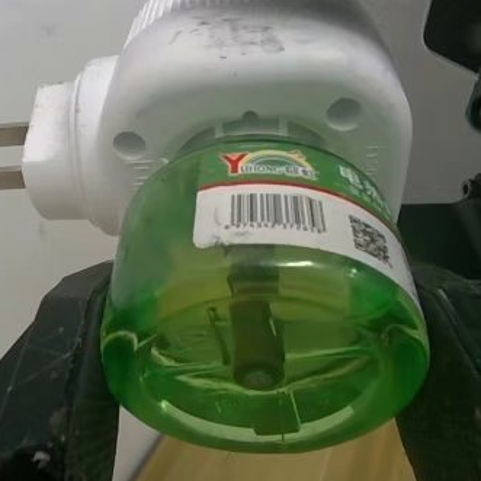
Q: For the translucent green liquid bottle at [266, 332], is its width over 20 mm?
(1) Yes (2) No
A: 1
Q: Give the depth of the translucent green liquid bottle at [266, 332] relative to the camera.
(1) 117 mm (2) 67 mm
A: 2
